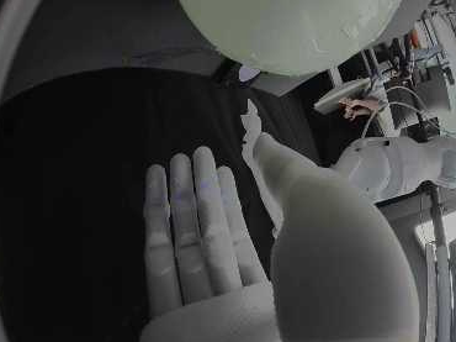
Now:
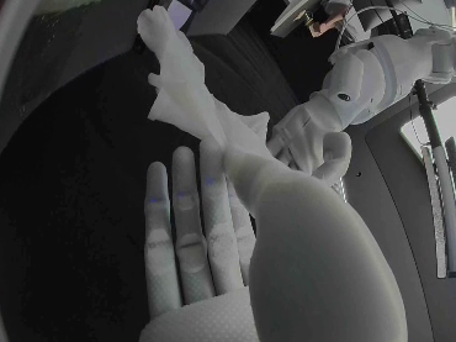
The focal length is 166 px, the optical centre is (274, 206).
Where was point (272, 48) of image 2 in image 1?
[312, 122]
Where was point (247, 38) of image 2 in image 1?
[293, 106]
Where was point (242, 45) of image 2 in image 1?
[287, 108]
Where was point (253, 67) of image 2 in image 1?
[292, 132]
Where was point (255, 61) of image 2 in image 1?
[295, 127]
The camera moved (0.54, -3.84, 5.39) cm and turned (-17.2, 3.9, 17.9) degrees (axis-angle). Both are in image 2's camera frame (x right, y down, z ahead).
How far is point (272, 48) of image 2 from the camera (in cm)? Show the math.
Match in image 1: (312, 122)
Lens distortion: too large to triangulate
Depth ≈ 203.0 cm
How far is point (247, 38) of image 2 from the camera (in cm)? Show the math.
Match in image 1: (293, 106)
Lens distortion: too large to triangulate
Depth ≈ 144.1 cm
